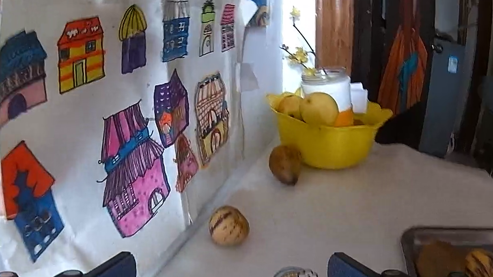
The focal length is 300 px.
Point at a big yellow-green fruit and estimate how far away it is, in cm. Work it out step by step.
Position in the image: (317, 108)
Endpoints: (299, 108), (338, 110)
Size in pixels = sqrt((338 - 299)**2 + (110 - 108)**2) = 39 px
True size ~ 5.6 cm
Depth = focal length * true size / size in pixels = 300 * 5.6 / 39 = 43.1 cm
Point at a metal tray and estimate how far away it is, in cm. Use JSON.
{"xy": [471, 238], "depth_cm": 30.9}
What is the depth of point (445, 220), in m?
0.364
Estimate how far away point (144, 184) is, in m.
0.266
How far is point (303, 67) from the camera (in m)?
0.498
